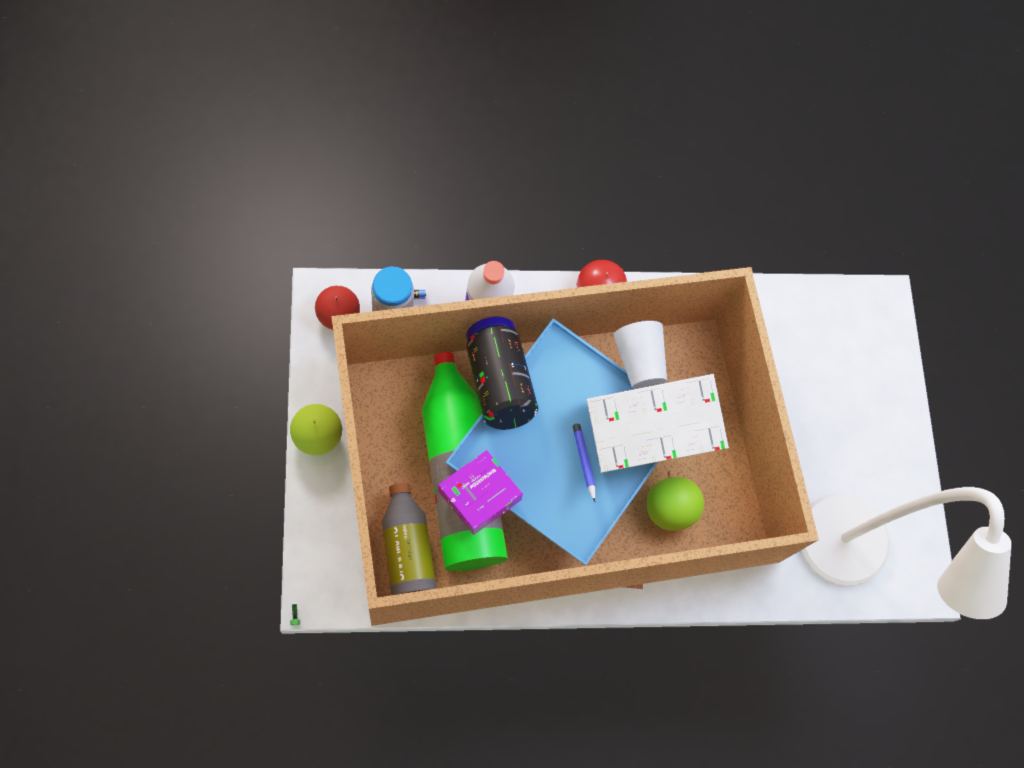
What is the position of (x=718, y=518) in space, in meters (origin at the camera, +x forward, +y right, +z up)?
(1.723, 0.305, -0.199)

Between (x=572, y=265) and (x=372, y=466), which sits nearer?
(x=372, y=466)

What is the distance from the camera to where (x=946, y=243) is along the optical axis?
2673 mm

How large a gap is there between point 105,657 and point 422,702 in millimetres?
606

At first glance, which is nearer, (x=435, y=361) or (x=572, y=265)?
(x=435, y=361)

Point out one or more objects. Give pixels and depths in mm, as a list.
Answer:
- cup (643, 353): 1605 mm
- box (480, 492): 1574 mm

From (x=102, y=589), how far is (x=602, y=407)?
119.2cm

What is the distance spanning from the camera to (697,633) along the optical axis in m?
2.331

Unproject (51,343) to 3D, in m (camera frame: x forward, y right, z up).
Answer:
(2.400, -0.947, 0.083)

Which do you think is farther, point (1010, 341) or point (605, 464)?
point (1010, 341)

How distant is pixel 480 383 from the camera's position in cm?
160.5

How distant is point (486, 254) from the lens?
2.556 meters

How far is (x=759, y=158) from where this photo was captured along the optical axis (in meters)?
2.700

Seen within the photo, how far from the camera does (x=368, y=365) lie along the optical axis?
1749 millimetres

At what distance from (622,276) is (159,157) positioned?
4.177ft

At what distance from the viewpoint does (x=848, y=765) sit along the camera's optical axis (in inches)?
89.56

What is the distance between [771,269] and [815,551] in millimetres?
1043

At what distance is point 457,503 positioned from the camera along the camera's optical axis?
1566 mm
